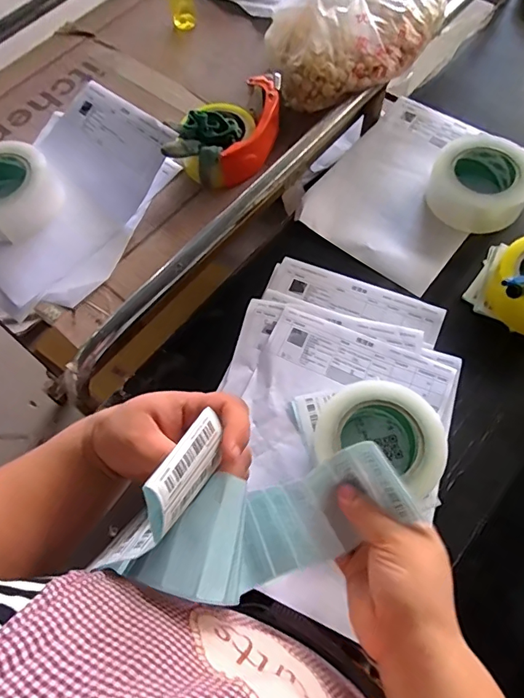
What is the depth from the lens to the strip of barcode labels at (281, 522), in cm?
31.1
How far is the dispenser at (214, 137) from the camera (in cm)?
61.0
